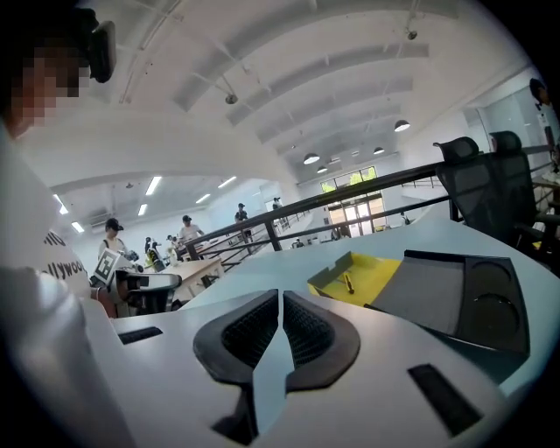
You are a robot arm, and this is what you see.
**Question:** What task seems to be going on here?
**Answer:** Someone seems to be using a gripper to handle an item or an open box on a table.

**Question:** distance between the spot seen at <347, 282> and pixel <254, 145>? A rough figure will do.
**Answer:** about 15 ft

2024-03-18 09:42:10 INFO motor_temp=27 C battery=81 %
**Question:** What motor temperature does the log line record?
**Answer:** 27 C

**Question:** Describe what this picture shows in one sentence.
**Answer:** A wide-angle view from a gripper shows an open black and yellow box on a pale table in a large white room, with a person close by on the left and others working in the background.

**Question:** From the camera's point of view, is the spot seen at <347, 282> or pixel <200, 146> farther away?
**Answer:** pixel <200, 146>

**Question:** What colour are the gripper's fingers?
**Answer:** Black

